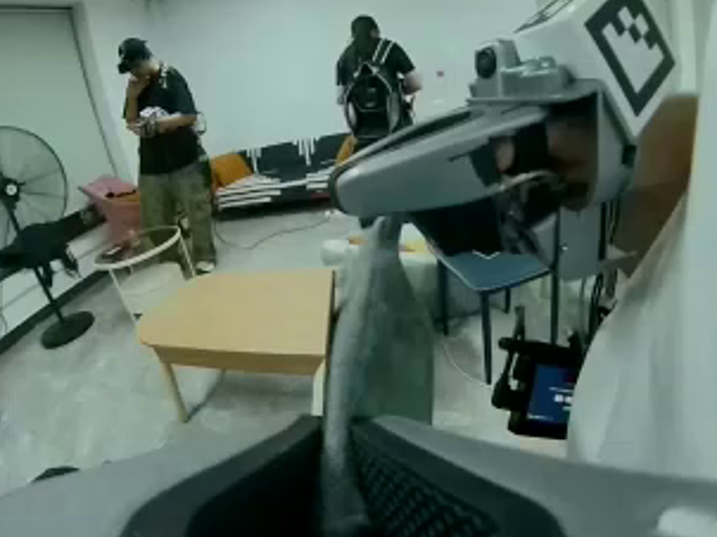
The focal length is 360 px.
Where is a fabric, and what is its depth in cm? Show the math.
Position in the image: (174, 196)
Opposite edges: (143, 222), (211, 212)
Size in pixels = √((211 − 143)² + (222 − 212)²) = 69 px
Actual size ≈ 51.4 cm
Depth = focal length × actual size / size in pixels = 360 × 51.4 / 69 = 268.2 cm
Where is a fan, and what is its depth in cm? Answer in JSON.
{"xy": [5, 179], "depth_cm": 180.5}
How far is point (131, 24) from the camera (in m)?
3.418
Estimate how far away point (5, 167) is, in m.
1.806
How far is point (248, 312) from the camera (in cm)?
123.5
